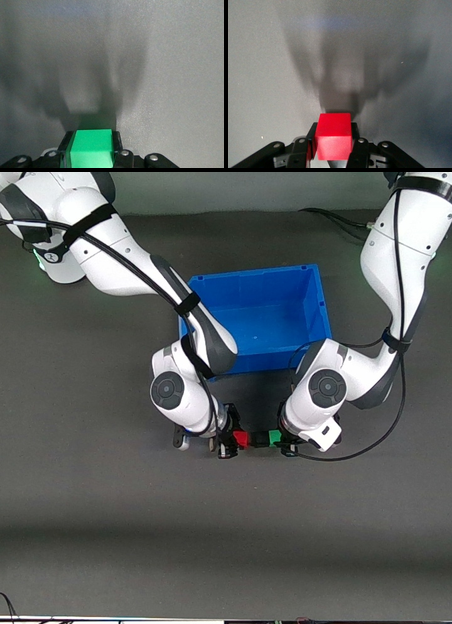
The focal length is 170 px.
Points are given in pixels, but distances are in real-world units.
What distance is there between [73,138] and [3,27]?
11.2 centimetres

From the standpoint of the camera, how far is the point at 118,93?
15.4cm

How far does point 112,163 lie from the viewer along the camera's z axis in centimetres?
12.7

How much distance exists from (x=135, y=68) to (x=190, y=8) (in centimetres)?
6.4

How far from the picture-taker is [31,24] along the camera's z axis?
0.434 ft

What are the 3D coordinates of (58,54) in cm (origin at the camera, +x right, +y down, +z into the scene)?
(-4.6, -2.6, 14.1)

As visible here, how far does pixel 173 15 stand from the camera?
13.5cm

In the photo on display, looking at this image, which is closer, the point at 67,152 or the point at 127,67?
the point at 67,152

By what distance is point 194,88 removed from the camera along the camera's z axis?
156 millimetres

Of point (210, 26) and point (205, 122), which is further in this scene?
point (205, 122)

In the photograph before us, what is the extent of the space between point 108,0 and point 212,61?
0.102m

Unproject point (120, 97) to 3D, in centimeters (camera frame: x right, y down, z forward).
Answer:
(0.8, 1.3, 15.6)

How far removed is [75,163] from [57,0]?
0.128 meters

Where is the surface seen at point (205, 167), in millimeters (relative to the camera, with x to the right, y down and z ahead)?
(101, 90, 184)

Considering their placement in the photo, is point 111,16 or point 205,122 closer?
point 111,16

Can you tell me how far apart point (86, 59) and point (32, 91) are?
0.195ft

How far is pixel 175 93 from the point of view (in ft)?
0.513

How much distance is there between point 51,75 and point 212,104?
0.153 meters

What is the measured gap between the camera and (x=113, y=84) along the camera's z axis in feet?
0.497

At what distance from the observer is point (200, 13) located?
0.136 m

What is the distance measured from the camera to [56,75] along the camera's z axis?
147 mm

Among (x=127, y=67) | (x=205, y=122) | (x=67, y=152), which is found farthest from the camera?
(x=205, y=122)

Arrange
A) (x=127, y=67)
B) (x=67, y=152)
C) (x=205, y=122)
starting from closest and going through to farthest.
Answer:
1. (x=67, y=152)
2. (x=127, y=67)
3. (x=205, y=122)
